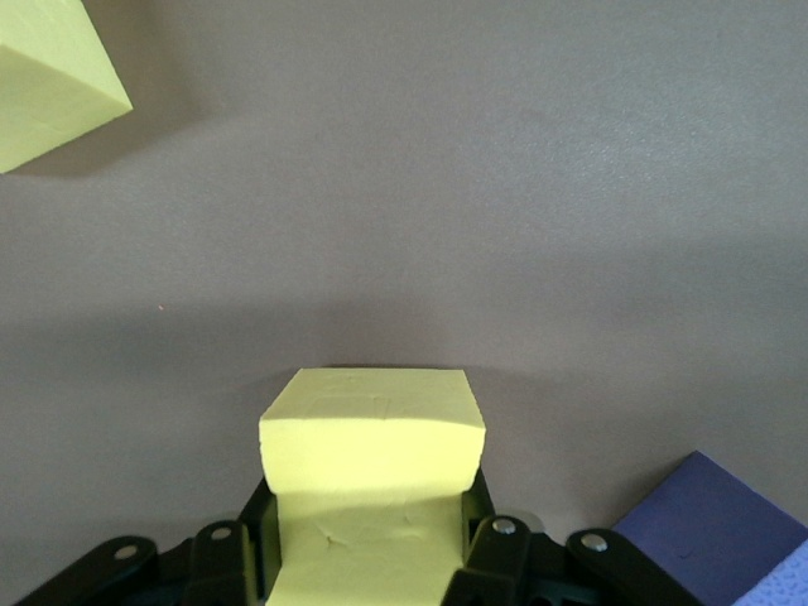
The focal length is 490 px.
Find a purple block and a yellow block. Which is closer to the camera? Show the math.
Purple block: at (705, 527), depth ≈ 17.2 cm
Yellow block: at (371, 451), depth ≈ 12.6 cm
Depths: 12.6 < 17.2
Closer: yellow block
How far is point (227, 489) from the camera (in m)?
0.207
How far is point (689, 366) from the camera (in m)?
0.197
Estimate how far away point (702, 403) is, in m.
0.198
